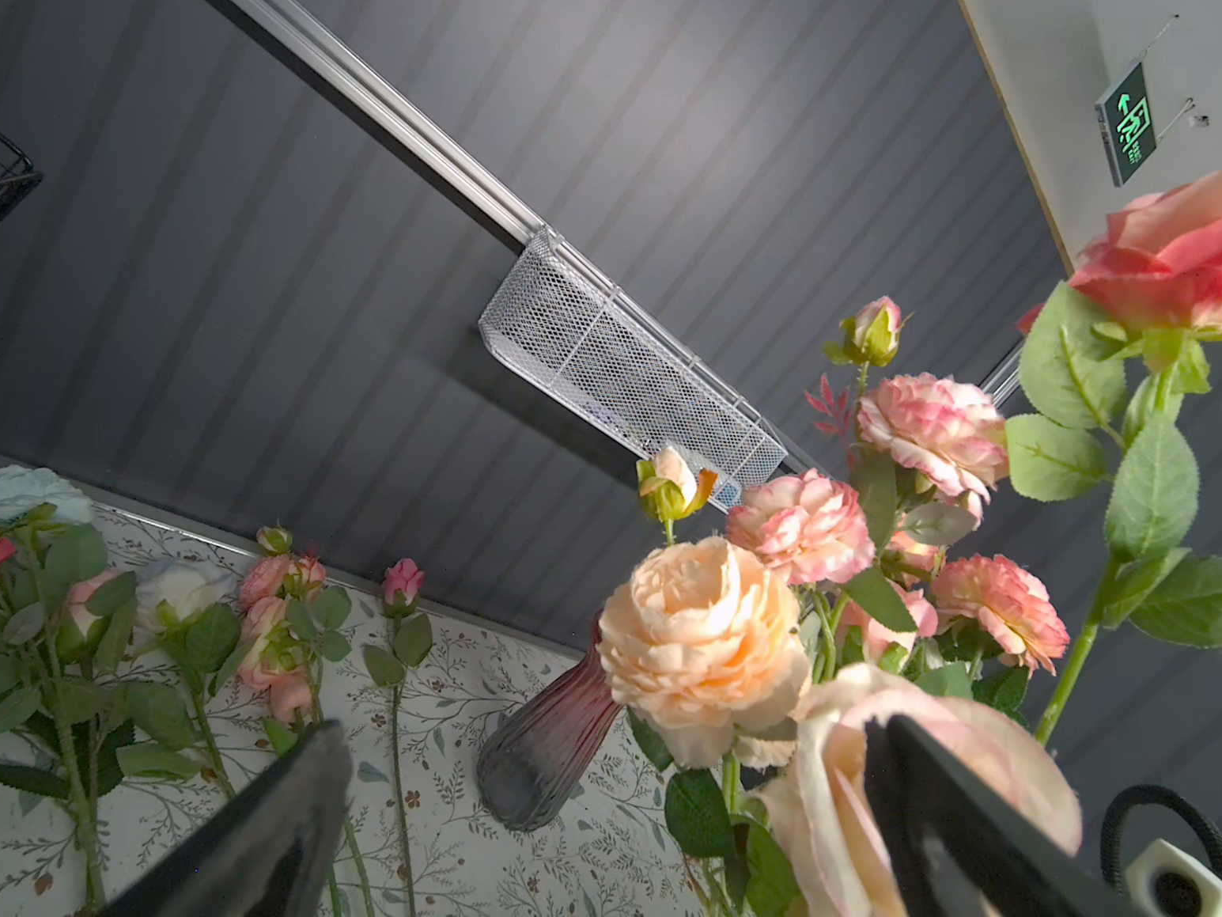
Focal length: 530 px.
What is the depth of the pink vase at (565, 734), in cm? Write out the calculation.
Physical span ≈ 8.3 cm
Opposite edges: (528, 702), (593, 758)
Span in the image = sqrt((593 - 528)^2 + (758 - 702)^2) = 86 px
Depth = focal length * physical span / span in the image = 530 * 8.3 / 86 = 51.2 cm
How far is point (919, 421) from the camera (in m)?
0.230
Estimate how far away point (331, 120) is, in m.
0.478
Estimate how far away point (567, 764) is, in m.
0.534
